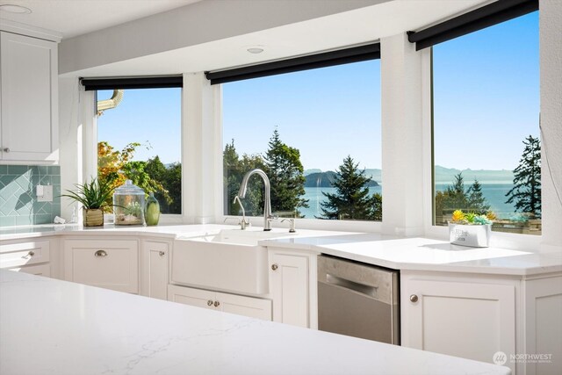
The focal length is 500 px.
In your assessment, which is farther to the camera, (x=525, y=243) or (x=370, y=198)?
(x=370, y=198)

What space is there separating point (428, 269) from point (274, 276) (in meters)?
1.01

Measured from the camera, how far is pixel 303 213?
356cm

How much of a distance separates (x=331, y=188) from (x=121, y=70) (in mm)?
1903

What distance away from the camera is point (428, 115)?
9.75 feet

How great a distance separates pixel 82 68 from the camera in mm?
3850

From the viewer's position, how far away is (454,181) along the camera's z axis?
9.24ft

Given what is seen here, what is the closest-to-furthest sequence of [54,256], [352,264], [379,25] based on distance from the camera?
1. [352,264]
2. [379,25]
3. [54,256]

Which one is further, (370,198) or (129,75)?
(129,75)

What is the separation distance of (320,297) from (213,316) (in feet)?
4.87

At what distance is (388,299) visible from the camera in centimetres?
206

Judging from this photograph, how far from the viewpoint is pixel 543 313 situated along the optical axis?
181 cm

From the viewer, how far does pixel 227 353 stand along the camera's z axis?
82cm

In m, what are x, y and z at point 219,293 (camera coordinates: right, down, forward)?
(-0.37, 0.64, 2.99)

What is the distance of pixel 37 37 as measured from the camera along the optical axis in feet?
11.9

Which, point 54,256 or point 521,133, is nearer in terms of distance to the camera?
point 521,133

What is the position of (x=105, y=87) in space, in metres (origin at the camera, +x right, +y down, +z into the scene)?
(-1.45, -0.83, 4.14)

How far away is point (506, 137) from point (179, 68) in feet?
7.91

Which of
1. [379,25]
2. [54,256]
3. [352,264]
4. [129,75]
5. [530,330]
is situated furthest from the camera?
[129,75]

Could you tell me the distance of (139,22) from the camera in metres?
3.53

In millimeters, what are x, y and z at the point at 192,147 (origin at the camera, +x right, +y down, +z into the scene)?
(-703, -315, 3980)

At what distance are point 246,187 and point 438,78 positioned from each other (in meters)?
1.53

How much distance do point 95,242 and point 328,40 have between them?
2060 millimetres
